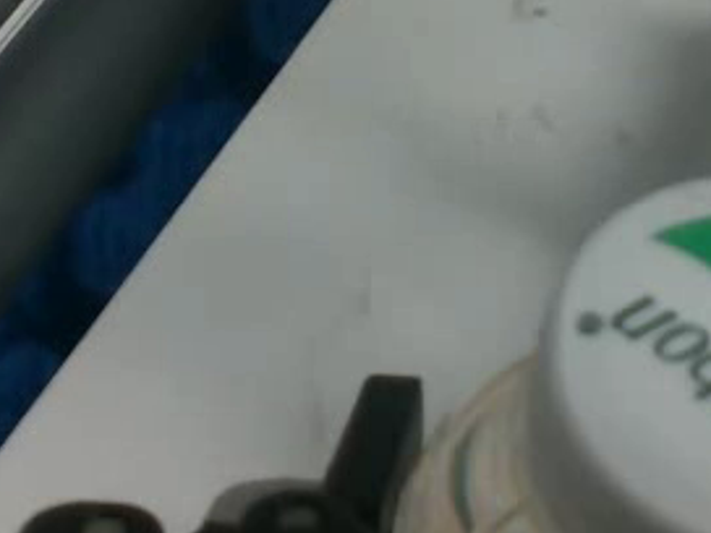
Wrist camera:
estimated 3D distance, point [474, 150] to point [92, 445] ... 15.4 cm.
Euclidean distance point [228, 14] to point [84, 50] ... 13.2 cm.
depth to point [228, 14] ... 84.8 cm.
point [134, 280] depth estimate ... 49.7 cm.
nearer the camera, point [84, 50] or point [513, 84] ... Point [513, 84].
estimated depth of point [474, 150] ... 51.4 cm.
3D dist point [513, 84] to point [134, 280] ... 14.1 cm.
